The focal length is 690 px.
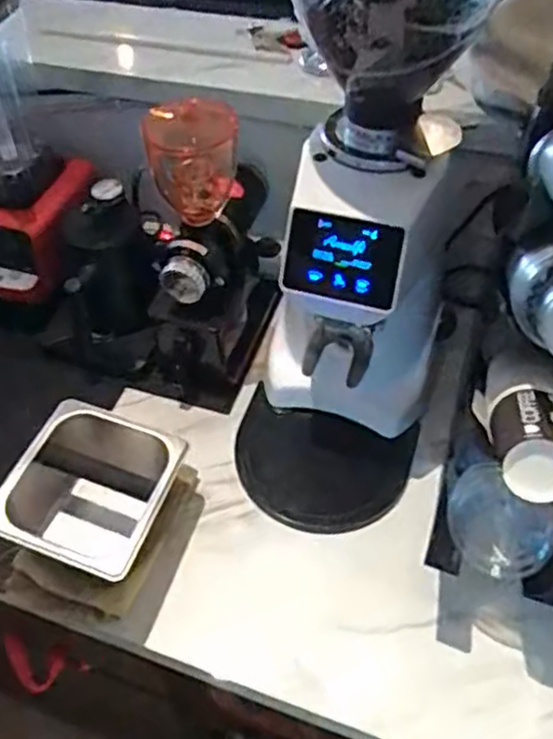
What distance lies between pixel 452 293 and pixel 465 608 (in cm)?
40.7

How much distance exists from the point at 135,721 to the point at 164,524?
752 millimetres

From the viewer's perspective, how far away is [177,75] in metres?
0.854

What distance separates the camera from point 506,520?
68.0cm

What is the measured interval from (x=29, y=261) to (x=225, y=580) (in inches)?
18.60

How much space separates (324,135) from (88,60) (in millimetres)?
458

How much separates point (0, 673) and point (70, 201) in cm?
100.4

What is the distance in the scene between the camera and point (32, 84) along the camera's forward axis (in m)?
0.897

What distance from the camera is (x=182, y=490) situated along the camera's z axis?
82.0 centimetres

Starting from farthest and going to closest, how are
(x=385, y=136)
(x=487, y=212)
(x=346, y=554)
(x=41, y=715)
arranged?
1. (x=41, y=715)
2. (x=487, y=212)
3. (x=346, y=554)
4. (x=385, y=136)

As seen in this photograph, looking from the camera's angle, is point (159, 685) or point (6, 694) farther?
point (6, 694)

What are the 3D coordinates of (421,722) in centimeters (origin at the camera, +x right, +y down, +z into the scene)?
(13.8, 33.6, 70.6)

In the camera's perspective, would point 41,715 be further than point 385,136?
Yes

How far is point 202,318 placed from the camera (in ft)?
2.757

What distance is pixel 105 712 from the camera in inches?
54.01

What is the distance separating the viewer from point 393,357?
85.0 centimetres

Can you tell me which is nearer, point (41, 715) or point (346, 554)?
point (346, 554)

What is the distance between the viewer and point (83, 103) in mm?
926

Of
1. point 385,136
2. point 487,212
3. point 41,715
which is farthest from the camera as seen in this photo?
point 41,715

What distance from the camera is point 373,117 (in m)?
0.682

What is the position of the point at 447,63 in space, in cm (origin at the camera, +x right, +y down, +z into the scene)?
(14.8, -26.7, 59.5)

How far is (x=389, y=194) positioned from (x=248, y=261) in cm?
34.1

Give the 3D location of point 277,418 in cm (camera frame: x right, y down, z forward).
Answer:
(0.1, 6.1, 90.6)
